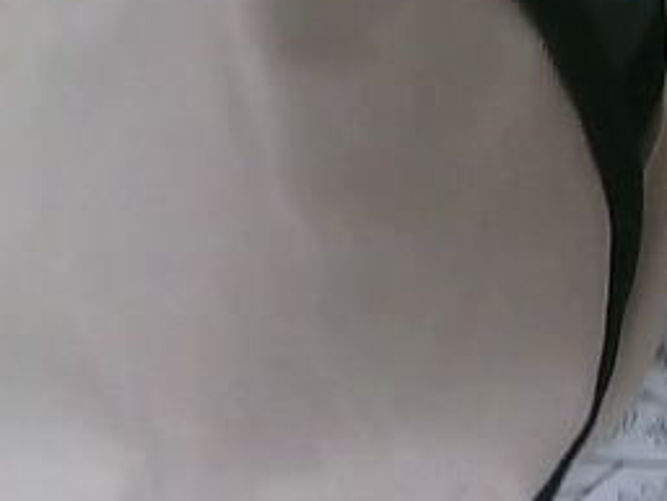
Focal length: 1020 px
The estimated depth of pixel column 216, row 460 from the camera is 18.2 centimeters.
The distance of pixel column 253, row 338 from pixel column 201, row 37 is about 6.4 centimeters.
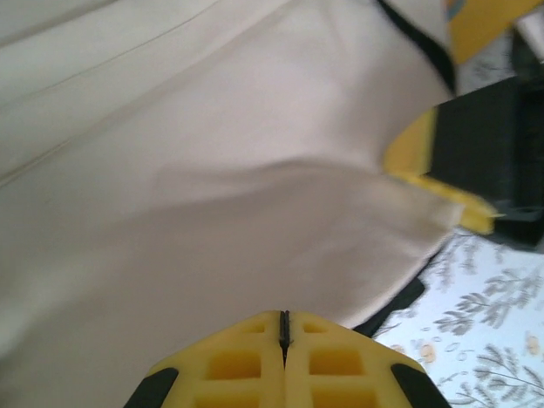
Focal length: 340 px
The estimated depth of pixel column 404, row 80 from the camera is 23.4 centimeters.
The distance of pixel column 382, row 158 from pixel column 404, row 80 is about 5.8 centimeters.
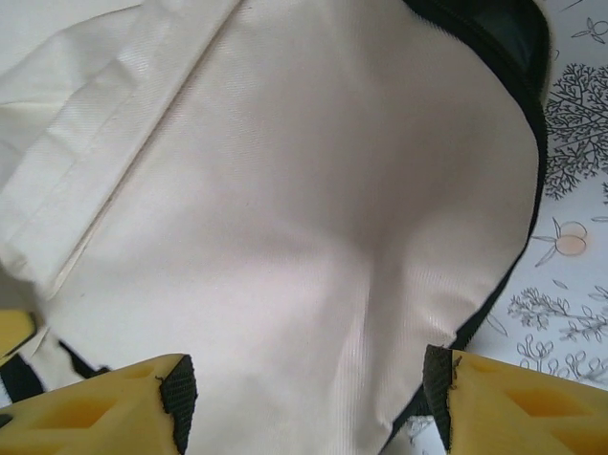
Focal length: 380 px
The estimated depth of pixel column 361, row 246 from the camera is 15.9 centimeters.
The distance of pixel column 361, row 246 from pixel column 102, row 41 is about 15.6 centimeters.
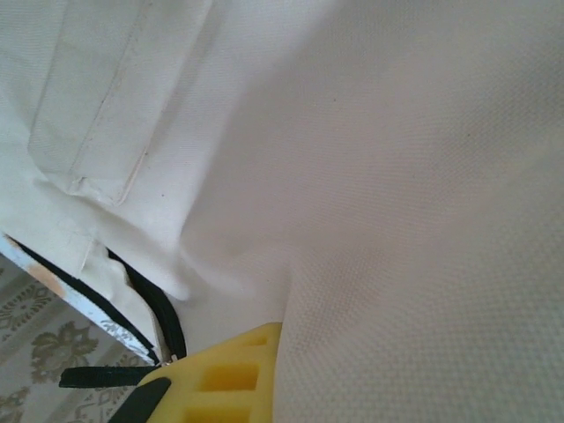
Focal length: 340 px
The estimated depth of pixel column 28, row 397 from the camera is 36.0 centimeters.
The distance of pixel column 67, row 296 from pixel column 415, row 156 is about 36.7 centimeters.
